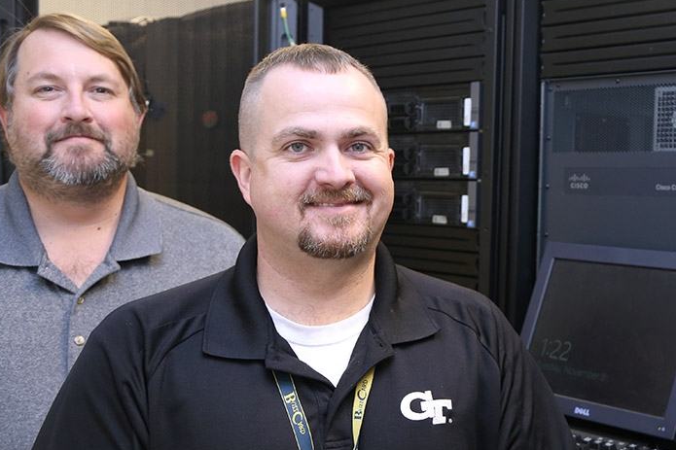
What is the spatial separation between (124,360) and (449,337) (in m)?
0.44

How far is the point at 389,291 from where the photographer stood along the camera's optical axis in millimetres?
1234

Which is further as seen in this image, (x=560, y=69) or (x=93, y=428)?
(x=560, y=69)

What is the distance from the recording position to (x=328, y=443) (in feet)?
3.62

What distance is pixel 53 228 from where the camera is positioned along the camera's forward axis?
5.57 ft

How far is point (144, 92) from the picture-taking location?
214 centimetres

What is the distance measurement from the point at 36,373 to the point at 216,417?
60 cm

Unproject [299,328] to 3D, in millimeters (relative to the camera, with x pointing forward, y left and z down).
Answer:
(1188, 53, 141)

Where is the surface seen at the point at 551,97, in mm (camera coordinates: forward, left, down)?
(2003, -489, -291)

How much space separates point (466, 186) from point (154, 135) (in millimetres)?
781

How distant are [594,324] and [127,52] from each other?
1.26m

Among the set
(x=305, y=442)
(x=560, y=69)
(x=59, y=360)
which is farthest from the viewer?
(x=560, y=69)

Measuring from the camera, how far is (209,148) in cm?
223

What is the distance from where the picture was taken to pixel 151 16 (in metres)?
2.17

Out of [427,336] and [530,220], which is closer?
[427,336]

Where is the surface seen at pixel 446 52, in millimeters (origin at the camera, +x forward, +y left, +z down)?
(2129, -264, -417)

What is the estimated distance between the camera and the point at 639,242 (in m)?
1.84

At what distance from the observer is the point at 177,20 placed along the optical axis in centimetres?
219

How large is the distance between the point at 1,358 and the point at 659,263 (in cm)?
128

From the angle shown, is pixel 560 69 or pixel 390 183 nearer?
pixel 390 183

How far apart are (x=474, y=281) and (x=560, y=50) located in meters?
0.57

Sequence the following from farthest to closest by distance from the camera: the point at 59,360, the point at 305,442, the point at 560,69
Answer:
1. the point at 560,69
2. the point at 59,360
3. the point at 305,442

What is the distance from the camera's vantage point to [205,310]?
3.98 feet
